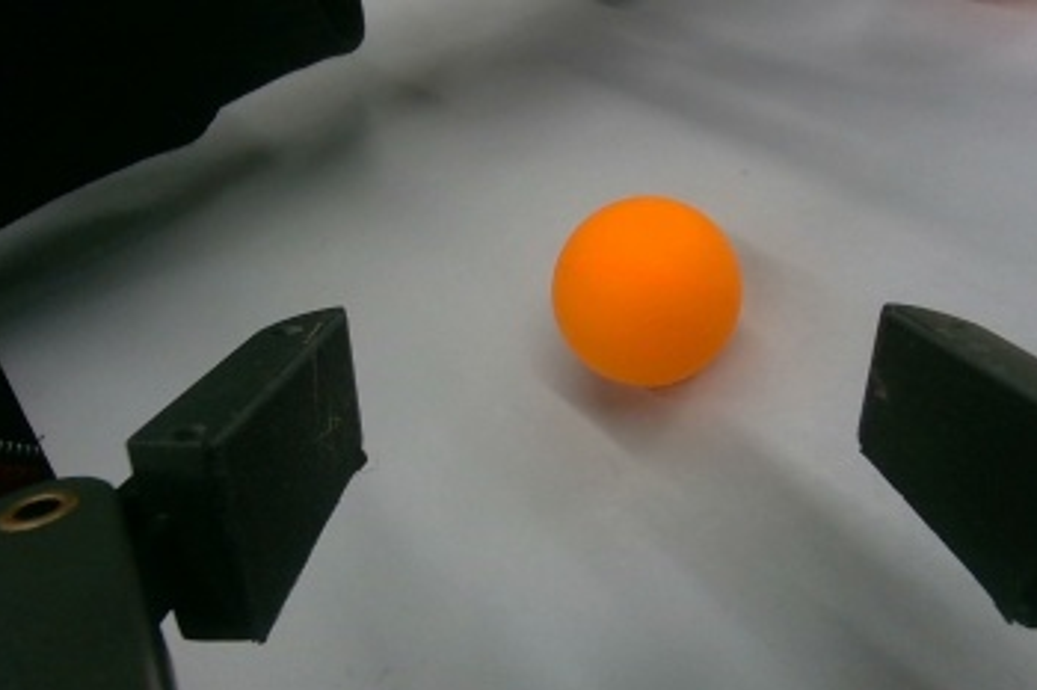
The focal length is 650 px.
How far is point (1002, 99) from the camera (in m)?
0.159
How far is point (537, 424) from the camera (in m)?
0.150
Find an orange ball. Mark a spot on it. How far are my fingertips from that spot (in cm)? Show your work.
Where the fingertips would meet: pixel (615, 404), depth ≈ 11.2 cm
Orange ball: pixel (647, 276), depth ≈ 12.4 cm
Ahead = object depth − fingertip depth = 12.4 − 11.2 = 1.2 cm
Right of the fingertips ≈ 0.7 cm
Down from the fingertips ≈ -2.4 cm
Distance = √(ahead² + right² + down²) = √(1.2² + 0.7² + (-2.4)²) = 2.8 cm
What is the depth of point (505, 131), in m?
0.207
